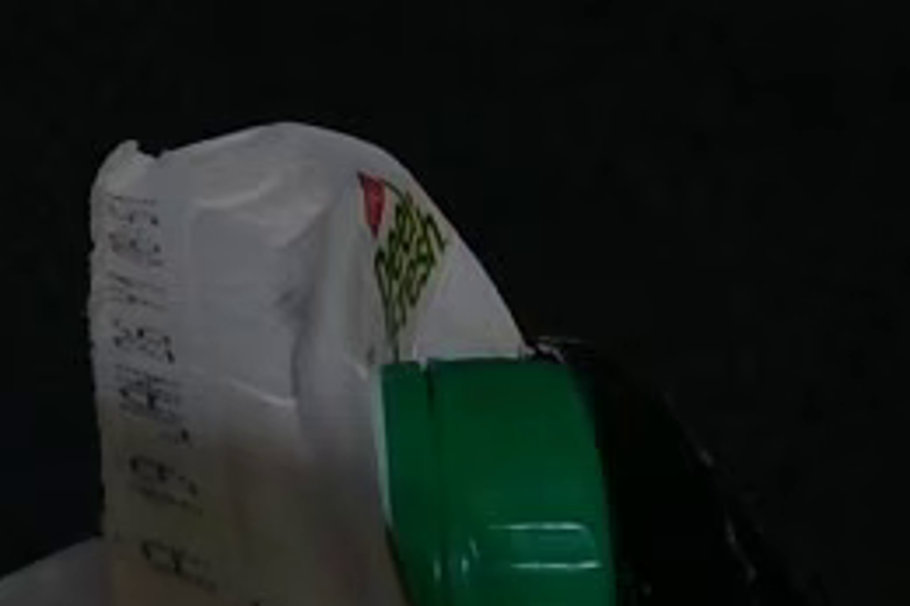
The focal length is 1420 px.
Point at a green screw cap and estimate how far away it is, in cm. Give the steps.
Location: (491, 572)
Opposite edges: (410, 603), (613, 566)
Apparent span = √((613 − 410)² + (603 − 566)²) = 206 px
Actual span ≈ 1.0 cm
Distance from the camera = focal length × actual span ÷ apparent span = 1420 × 1.0 ÷ 206 = 6.9 cm
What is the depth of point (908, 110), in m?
0.580
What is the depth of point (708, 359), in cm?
54.9
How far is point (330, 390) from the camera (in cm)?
7.4
